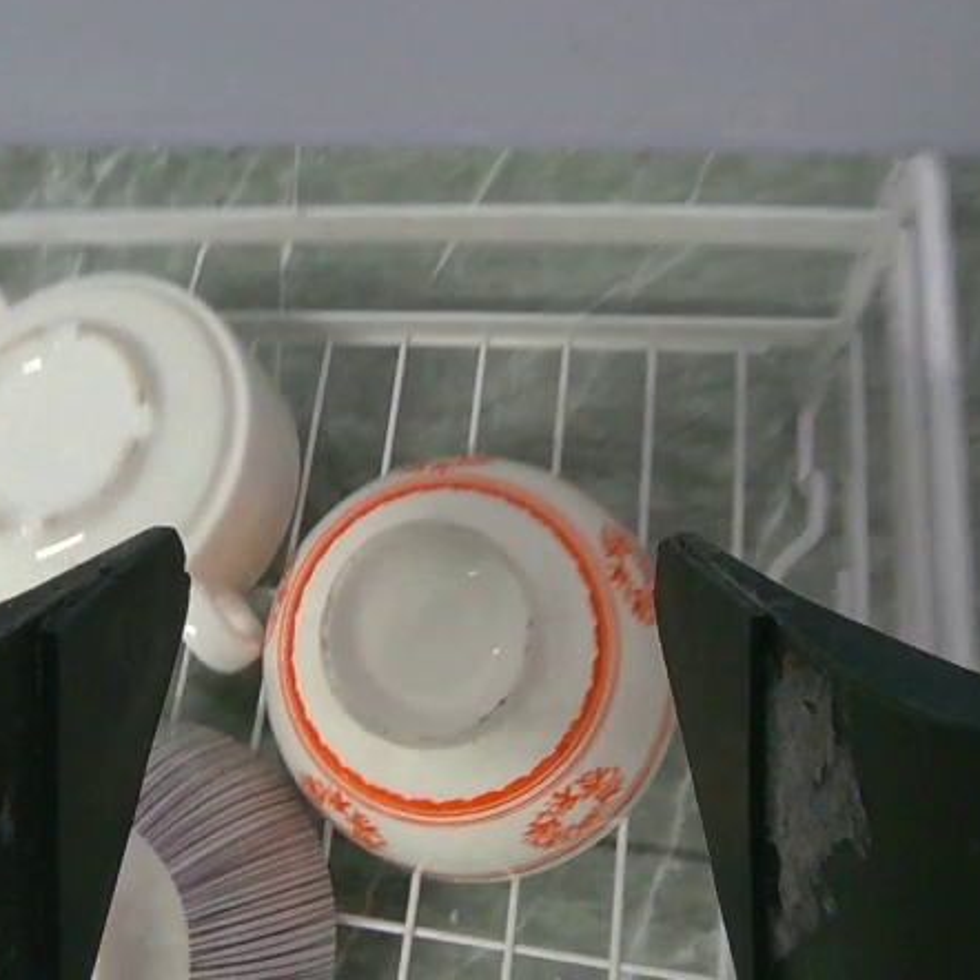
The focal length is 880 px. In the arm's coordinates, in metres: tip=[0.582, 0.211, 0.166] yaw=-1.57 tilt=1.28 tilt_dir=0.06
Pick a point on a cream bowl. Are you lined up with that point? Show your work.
Cream bowl: at (468, 697)
Going straight down, the gripper lands at: (481, 596)
Error right in the image ≈ -0.003 m
Error up in the image ≈ -0.021 m
Image right, in the arm's axes = (cos(yaw), sin(yaw)) = (cos(-1.57), sin(-1.57)) = (0.001, -1.000)
Image up, in the arm's axes = (-sin(yaw), cos(yaw)) = (1.000, 0.001)
Move = error right · image right + error up · image up = -0.003 · (0.001, -1.000) + (-0.021) · (1.000, 0.001) = (-0.021, 0.003) m
Target = tip + move = (0.582, 0.211) + (-0.021, 0.003) = (0.561, 0.214) m
Distance to move = √((-0.021)² + 0.003²) = 0.021 m
Lined up (within 0.02 m)? 0.021 ≥ 0.02, so no
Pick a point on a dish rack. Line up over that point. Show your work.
Dish rack: at (843, 391)
Going straight down, the gripper lands at: (481, 596)
Error right in the image ≈ 0.109 m
Error up in the image ≈ 0.090 m
Image right, in the arm's axes = (cos(yaw), sin(yaw)) = (cos(-1.57), sin(-1.57)) = (0.001, -1.000)
Image up, in the arm's axes = (-sin(yaw), cos(yaw)) = (1.000, 0.001)
Move = error right · image right + error up · image up = 0.109 · (0.001, -1.000) + 0.090 · (1.000, 0.001) = (0.090, -0.109) m
Target = tip + move = (0.582, 0.211) + (0.090, -0.109) = (0.672, 0.102) m
Distance to move = √(0.090² + (-0.109)²) = 0.141 m
Lined up before the move (within 0.02 m)? 0.141 ≥ 0.02, so no
